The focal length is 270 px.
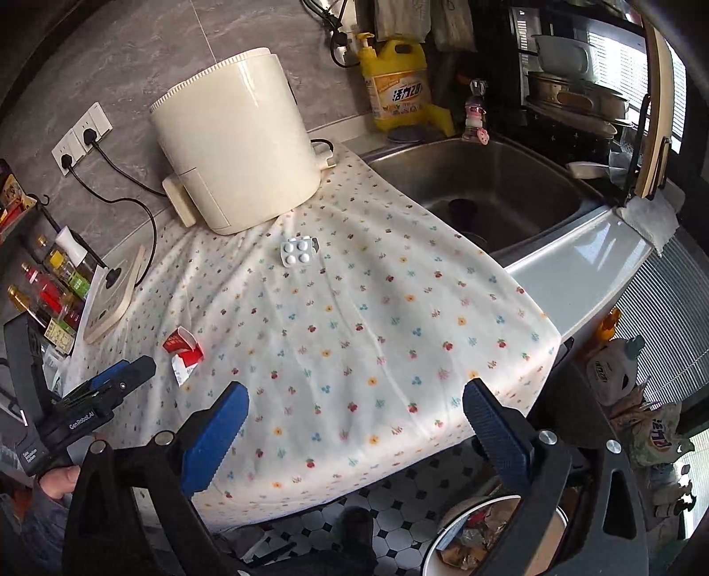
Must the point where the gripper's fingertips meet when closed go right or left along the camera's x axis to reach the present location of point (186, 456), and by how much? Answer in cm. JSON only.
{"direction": "left", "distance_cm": 5.0}

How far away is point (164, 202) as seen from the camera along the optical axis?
490 mm

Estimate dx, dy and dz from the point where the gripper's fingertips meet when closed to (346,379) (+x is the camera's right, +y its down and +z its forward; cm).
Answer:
(-0.7, 2.6, 8.8)

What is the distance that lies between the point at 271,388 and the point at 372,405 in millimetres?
92

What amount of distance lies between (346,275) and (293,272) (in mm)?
68

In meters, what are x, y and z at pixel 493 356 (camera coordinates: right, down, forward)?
(0.111, 0.042, 0.194)

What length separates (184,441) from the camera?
6.6 centimetres

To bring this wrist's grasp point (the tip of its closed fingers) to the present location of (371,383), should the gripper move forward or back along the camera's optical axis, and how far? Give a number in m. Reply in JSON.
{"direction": "forward", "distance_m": 0.081}

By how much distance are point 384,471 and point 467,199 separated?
0.534m

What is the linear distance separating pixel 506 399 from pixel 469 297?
0.100 m

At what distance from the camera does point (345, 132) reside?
531 millimetres

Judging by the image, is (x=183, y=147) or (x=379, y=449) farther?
(x=183, y=147)

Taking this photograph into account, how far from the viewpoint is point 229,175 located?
1.020 feet

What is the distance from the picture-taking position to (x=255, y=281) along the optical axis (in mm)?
316

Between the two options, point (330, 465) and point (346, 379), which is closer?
point (330, 465)

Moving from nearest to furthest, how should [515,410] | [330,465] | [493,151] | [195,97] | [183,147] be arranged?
[515,410]
[330,465]
[195,97]
[183,147]
[493,151]

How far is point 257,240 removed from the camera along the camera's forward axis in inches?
14.67

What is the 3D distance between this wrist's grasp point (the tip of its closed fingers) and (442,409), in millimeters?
94

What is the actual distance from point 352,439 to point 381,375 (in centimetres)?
5.6

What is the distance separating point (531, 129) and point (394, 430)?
1.841ft

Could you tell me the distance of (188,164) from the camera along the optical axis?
0.932ft

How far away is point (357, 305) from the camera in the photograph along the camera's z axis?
0.259 meters

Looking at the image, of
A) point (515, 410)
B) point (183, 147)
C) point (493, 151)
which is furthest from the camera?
point (493, 151)

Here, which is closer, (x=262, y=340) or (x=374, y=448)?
(x=374, y=448)

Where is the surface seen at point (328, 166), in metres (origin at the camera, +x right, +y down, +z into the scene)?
(-0.043, -0.232, 0.420)

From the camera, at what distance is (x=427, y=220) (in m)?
0.293

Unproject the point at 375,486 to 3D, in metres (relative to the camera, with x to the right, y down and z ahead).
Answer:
(0.086, 0.719, 0.898)
